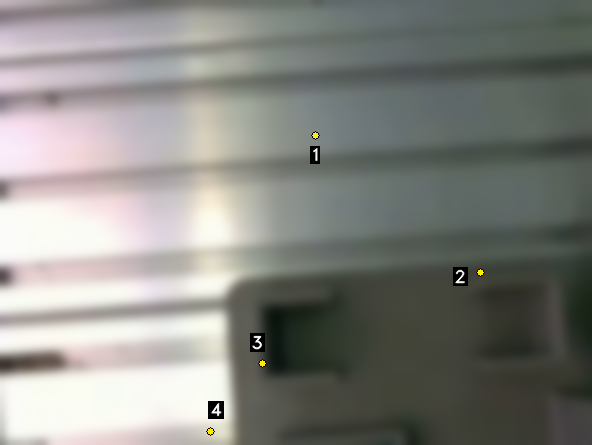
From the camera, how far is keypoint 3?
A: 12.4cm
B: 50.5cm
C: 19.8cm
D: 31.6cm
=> D: 31.6cm
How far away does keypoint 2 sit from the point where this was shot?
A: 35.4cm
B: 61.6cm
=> A: 35.4cm
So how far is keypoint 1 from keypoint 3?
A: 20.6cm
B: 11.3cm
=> B: 11.3cm
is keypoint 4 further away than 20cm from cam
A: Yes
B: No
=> A: Yes
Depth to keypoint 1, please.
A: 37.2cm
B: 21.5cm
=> A: 37.2cm
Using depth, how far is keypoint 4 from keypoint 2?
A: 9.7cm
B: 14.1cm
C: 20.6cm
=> B: 14.1cm
